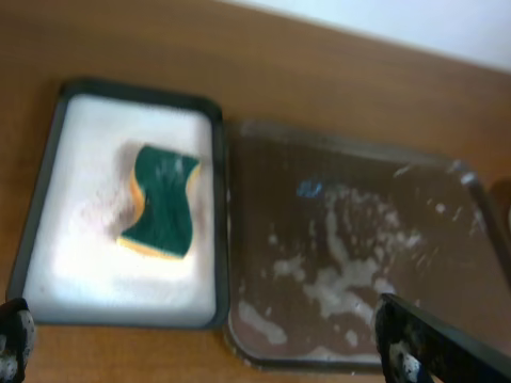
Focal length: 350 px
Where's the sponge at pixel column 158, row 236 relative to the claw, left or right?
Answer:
left
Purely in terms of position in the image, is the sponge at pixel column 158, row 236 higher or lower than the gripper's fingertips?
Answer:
higher
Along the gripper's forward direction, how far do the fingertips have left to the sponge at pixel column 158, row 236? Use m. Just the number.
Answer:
0.210
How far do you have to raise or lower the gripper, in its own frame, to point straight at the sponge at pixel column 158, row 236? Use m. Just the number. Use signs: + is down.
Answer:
0.112
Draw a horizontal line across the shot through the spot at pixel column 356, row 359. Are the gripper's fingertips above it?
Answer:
yes
